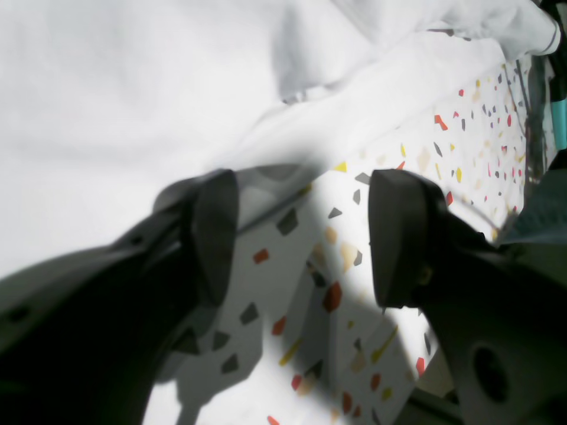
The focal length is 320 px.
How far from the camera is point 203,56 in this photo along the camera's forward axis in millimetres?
110

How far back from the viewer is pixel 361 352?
15.6cm

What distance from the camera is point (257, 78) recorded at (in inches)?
4.86

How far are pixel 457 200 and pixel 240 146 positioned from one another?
0.178 m

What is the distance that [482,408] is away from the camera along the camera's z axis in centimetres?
6.3

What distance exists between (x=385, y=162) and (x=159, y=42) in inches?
4.82

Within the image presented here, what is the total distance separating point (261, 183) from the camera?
127 millimetres

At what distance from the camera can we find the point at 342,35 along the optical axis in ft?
0.475

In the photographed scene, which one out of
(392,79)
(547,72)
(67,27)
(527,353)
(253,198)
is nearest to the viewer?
(527,353)

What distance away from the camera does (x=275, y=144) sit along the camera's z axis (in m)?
0.131

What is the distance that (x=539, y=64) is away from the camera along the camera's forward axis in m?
0.363

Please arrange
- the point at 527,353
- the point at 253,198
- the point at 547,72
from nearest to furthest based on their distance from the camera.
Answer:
1. the point at 527,353
2. the point at 253,198
3. the point at 547,72

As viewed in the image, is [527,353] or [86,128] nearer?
[527,353]

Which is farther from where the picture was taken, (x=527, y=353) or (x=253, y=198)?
(x=253, y=198)

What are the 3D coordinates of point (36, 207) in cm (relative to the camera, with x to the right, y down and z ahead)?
(-6.4, -0.1, 8.9)

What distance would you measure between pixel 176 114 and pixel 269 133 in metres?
0.037

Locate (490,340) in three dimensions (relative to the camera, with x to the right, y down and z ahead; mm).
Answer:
(41, 25, 59)

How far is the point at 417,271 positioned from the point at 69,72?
0.105m

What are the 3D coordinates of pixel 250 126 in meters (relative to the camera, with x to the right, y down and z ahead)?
(-0.012, -0.033, 0.125)

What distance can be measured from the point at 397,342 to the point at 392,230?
11.9 cm

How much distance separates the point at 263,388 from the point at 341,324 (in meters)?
0.046

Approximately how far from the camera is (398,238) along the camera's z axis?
0.079 meters

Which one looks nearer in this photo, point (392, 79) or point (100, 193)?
point (100, 193)
